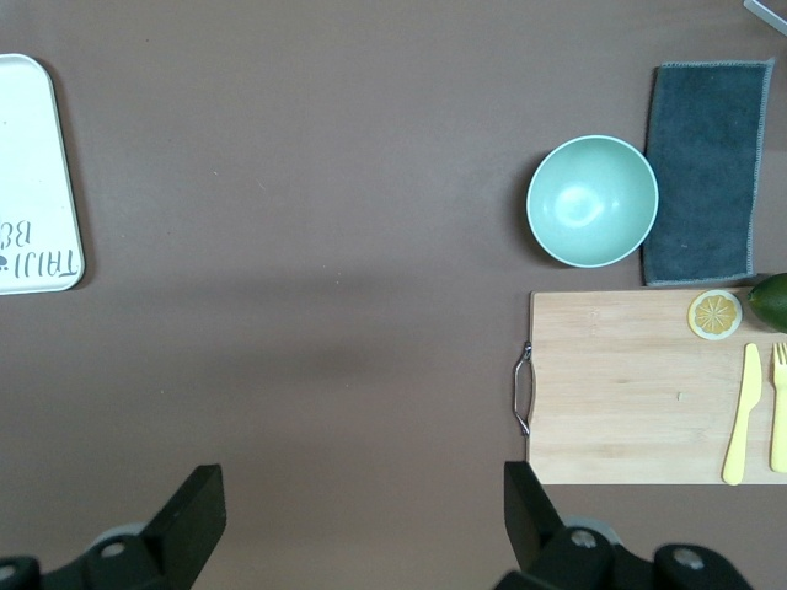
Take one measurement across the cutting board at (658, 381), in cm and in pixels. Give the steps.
True size ≈ 23.7 cm
Opposite edges: (658, 289), (658, 482)
Size in pixels = 482 - 289 = 193 px
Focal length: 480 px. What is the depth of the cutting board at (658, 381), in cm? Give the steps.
Depth = focal length * true size / size in pixels = 480 * 23.7 / 193 = 58.9 cm
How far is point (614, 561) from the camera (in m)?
0.10
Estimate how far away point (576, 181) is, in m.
0.52
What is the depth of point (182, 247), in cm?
56.0
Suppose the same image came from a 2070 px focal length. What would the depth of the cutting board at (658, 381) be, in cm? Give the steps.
Depth = focal length * true size / size in pixels = 2070 * 23.7 / 193 = 254.2 cm
